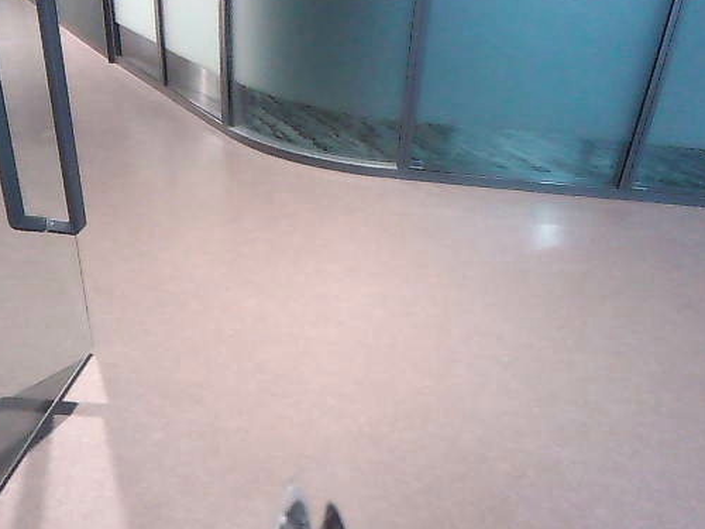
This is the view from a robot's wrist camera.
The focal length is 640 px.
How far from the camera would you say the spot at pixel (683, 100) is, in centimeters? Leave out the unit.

245.8

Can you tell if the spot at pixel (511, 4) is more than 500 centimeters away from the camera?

no

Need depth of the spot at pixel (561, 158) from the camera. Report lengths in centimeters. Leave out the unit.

258.5

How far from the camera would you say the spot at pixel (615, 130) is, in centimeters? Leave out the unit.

252.8

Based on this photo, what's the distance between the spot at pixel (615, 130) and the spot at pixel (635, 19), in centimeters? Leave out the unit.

41.6

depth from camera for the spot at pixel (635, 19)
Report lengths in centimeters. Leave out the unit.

231.9

